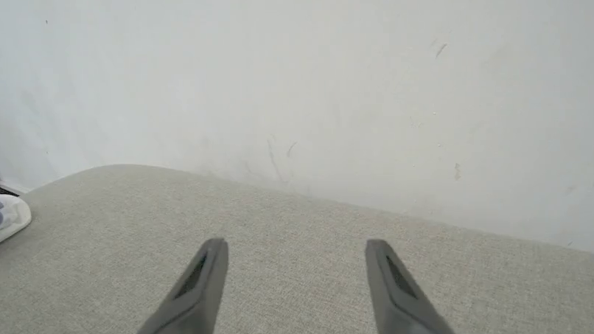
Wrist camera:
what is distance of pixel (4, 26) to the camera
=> 875 mm.
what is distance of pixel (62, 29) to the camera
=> 742 mm.
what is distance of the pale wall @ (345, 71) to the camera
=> 438 mm.
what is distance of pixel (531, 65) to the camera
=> 331 mm.
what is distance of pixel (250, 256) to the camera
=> 269 mm.
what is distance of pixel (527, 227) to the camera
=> 388 mm.
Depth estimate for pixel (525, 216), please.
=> 385 mm.
